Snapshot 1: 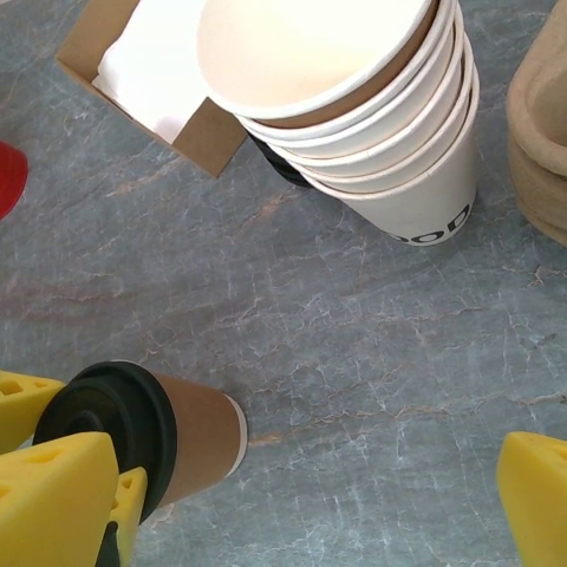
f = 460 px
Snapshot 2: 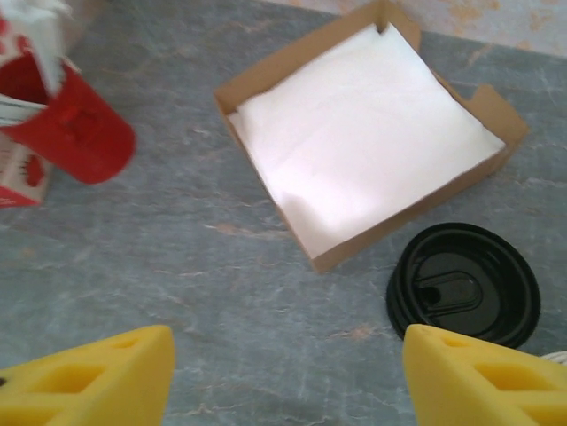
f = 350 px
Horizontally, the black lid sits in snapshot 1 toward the left.
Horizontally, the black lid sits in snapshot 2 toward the right.
